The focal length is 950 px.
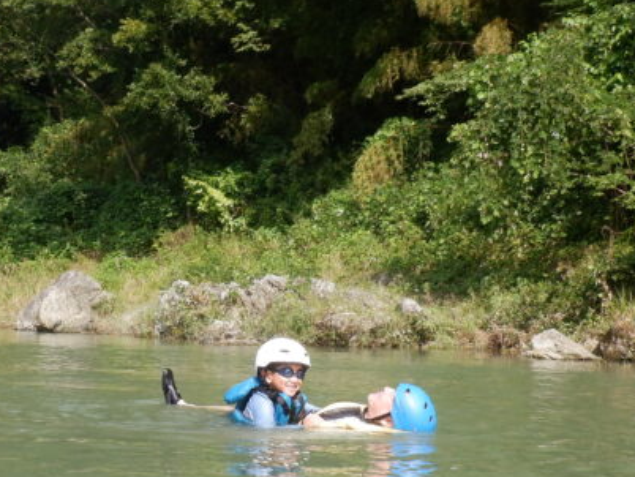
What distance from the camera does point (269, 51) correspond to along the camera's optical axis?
2444 centimetres

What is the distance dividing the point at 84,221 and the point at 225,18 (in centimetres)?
738

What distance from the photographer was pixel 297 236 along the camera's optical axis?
20545 millimetres

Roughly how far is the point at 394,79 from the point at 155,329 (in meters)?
8.10

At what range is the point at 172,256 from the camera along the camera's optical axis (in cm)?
2225

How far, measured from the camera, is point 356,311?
50.3 ft

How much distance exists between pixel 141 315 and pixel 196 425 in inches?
433

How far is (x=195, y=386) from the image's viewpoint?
10.1 meters

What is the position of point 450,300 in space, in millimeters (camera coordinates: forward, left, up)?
(15656, -2172, -1023)

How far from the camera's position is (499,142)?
15271 mm

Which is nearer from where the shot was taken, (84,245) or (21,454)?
(21,454)

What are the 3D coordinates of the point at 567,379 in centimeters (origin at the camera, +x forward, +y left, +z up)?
(1071, -277, -157)

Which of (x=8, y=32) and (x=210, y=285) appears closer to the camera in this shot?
(x=210, y=285)

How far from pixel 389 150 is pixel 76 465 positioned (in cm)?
1600

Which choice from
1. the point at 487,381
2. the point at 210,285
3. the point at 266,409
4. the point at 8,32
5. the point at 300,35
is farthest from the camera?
the point at 8,32

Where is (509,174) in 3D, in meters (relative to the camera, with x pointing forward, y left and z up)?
(15.12, -3.00, 1.00)

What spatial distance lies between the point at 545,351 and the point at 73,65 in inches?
647

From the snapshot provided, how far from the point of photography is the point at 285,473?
5.59 metres

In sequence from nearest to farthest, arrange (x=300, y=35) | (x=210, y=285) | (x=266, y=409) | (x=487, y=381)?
(x=266, y=409) → (x=487, y=381) → (x=210, y=285) → (x=300, y=35)

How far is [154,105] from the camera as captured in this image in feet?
73.1

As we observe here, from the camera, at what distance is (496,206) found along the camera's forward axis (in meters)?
15.1

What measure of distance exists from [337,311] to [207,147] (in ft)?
36.1

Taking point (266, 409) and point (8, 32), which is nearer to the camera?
point (266, 409)
